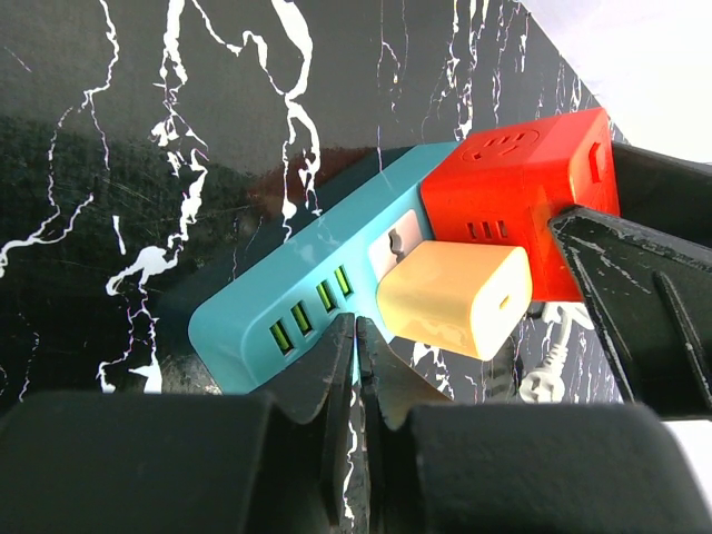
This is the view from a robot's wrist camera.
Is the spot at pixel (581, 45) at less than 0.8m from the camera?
Yes
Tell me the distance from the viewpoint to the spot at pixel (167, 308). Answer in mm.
Estimated at 138mm.
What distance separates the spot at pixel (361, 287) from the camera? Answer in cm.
About 15.9cm from the camera.
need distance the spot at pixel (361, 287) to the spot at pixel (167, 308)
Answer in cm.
approx 6.6cm
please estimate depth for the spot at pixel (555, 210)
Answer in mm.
152mm.
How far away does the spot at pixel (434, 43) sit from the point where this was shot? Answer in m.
It's about 0.234m away.
